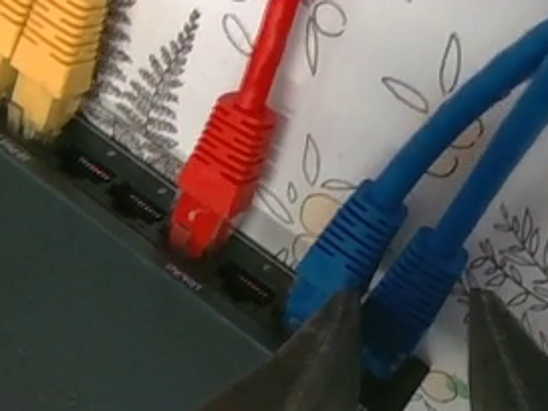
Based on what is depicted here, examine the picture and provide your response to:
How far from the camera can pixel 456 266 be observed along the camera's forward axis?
0.465 feet

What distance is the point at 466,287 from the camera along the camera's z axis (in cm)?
15.4

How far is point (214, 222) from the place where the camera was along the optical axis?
0.162 meters

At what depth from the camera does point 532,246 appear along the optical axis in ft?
0.472

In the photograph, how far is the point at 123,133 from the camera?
18.6 cm

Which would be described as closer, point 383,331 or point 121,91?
point 383,331

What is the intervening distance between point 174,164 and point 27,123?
0.100ft

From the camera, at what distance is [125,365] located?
0.174 m

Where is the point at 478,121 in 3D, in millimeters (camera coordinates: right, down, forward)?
(37, -15, 140)

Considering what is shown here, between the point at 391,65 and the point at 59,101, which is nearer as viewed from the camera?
the point at 391,65

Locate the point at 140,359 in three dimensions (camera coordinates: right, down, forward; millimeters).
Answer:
(-27, 32, 171)

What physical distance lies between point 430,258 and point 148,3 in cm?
7.9

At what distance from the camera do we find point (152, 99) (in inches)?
7.03

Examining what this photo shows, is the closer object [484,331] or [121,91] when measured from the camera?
[484,331]

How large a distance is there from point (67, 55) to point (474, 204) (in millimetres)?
86

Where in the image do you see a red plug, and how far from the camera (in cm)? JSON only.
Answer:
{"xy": [224, 168], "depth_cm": 15.6}

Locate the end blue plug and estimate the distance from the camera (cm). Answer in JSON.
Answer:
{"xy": [422, 279], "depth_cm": 14.4}

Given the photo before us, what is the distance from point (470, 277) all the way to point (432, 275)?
0.014 m

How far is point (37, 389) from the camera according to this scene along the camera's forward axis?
7.59 inches
